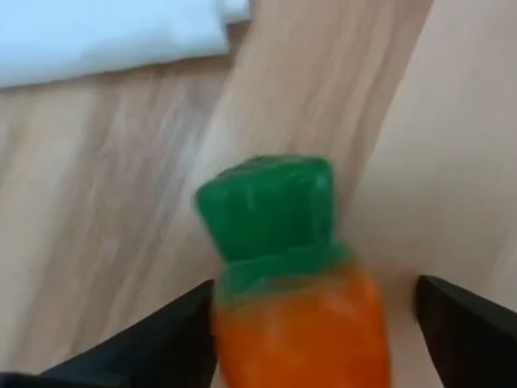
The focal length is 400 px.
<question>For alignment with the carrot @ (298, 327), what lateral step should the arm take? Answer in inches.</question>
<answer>My estimate is 0.3 inches left.</answer>
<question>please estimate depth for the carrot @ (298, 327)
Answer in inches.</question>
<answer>About 3.1 inches from the camera.</answer>
